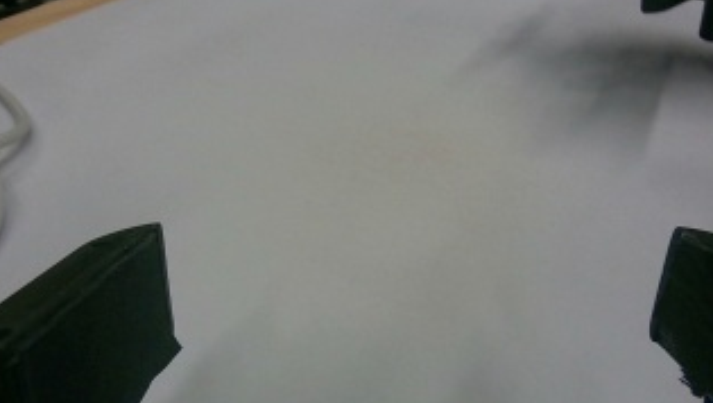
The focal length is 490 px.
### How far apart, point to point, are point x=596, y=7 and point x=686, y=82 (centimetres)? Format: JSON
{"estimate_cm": 13.3}

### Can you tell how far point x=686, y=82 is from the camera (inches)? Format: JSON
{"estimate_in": 14.1}

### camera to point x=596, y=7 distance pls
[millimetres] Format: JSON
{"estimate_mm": 452}

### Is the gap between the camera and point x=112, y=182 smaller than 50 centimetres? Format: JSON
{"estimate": true}

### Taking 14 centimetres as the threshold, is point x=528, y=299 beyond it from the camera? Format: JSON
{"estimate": true}

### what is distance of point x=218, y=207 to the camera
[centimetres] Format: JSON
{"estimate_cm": 26.0}

